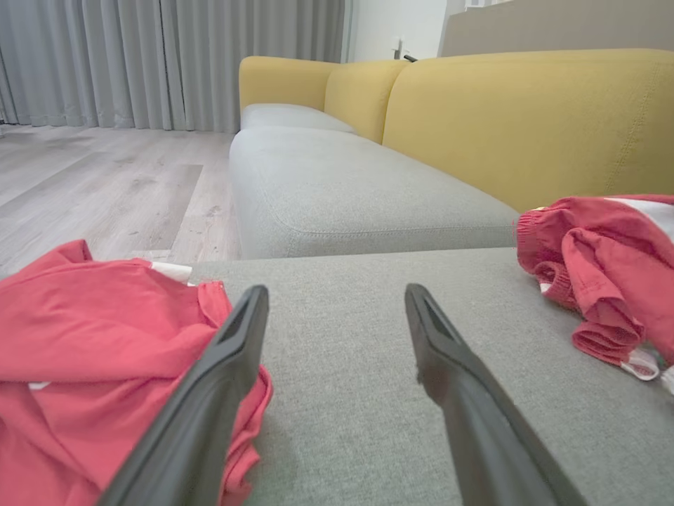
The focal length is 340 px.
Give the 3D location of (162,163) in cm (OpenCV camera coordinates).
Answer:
(-106.1, -54.5, 208.6)

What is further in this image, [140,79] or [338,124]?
[140,79]

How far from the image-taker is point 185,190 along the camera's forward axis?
167.0 cm

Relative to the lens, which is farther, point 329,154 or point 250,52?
point 250,52

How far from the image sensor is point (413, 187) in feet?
2.382

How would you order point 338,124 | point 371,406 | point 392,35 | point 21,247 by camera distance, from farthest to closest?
point 392,35, point 338,124, point 21,247, point 371,406

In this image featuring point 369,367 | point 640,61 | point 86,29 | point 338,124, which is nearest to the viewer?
point 369,367

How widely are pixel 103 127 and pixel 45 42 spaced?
0.728 m

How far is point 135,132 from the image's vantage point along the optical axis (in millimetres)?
2883

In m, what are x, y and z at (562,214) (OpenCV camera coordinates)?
(0.206, -0.035, 0.311)

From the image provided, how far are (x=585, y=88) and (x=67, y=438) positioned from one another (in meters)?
0.896

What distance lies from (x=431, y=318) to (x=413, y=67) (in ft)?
4.988

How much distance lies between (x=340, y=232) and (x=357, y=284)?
24.9 centimetres

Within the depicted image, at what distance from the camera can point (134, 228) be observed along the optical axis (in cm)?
124.7

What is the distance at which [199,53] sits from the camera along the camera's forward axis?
3.008 metres

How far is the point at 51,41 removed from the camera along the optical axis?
8.805 feet

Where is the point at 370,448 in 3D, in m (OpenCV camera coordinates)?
(0.017, 0.102, 0.173)

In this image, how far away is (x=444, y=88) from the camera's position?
1122 millimetres

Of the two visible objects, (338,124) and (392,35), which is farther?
(392,35)

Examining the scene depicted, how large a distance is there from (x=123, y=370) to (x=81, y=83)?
12.149 ft

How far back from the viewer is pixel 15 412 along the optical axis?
0.478ft

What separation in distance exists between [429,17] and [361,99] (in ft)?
1.734

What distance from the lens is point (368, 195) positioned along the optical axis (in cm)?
66.3
